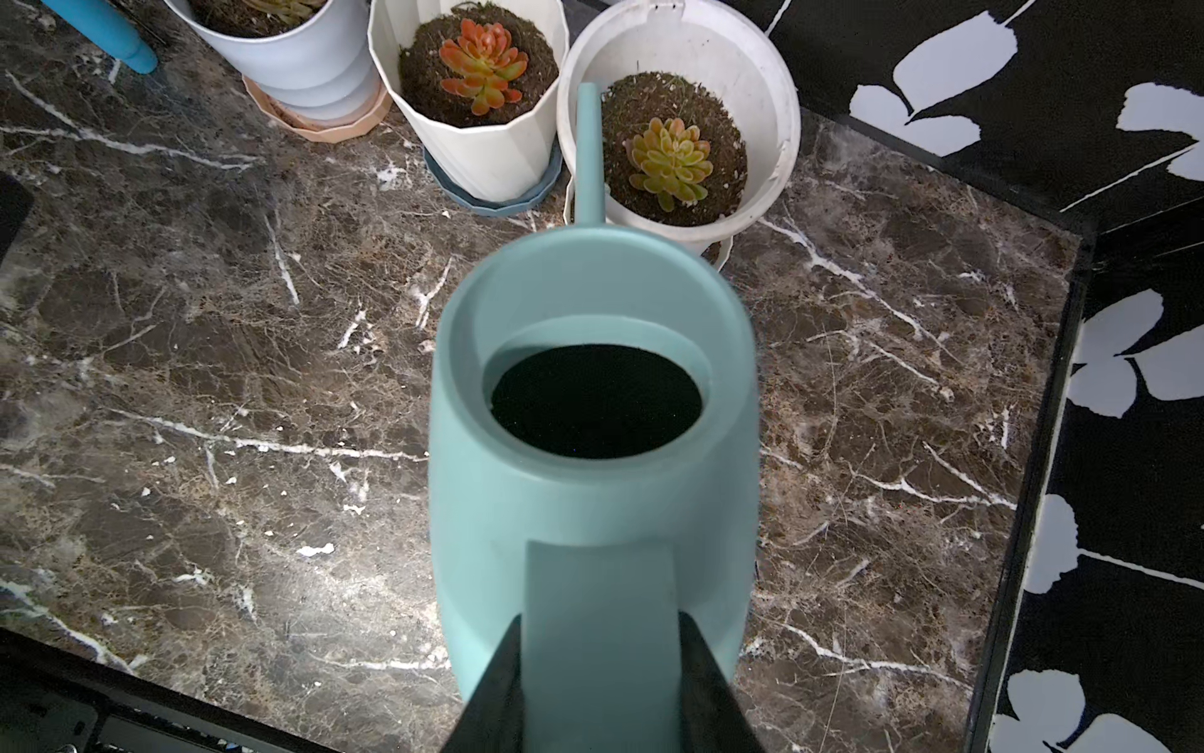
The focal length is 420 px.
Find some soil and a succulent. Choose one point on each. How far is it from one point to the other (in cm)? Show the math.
Soil: pixel (625, 111), depth: about 33.3 cm
Succulent: pixel (671, 159), depth: about 31.0 cm
Difference across the image: about 5.7 cm
Depth difference = 33.3 - 31.0 = 2.3 cm
Total distance = sqrt(difference across the image^2 + depth difference^2) = sqrt(5.7^2 + 2.3^2) = 6.1 cm
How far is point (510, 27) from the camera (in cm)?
33.7
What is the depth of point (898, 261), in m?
0.45
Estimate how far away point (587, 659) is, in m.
0.07
